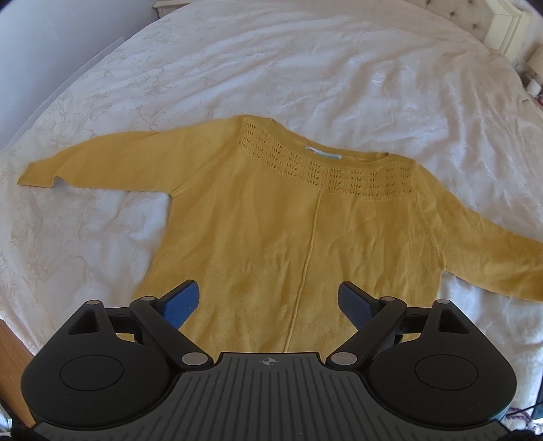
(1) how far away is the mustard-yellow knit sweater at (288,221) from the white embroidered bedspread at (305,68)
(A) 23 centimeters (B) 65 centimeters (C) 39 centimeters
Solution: C
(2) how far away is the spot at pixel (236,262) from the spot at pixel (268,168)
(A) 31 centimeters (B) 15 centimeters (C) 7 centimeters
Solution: B
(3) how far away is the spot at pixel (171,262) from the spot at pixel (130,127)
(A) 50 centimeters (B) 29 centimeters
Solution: B
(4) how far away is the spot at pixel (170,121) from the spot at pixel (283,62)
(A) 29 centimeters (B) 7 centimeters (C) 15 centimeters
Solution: A
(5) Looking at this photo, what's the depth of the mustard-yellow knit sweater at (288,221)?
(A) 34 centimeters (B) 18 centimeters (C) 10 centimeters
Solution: A
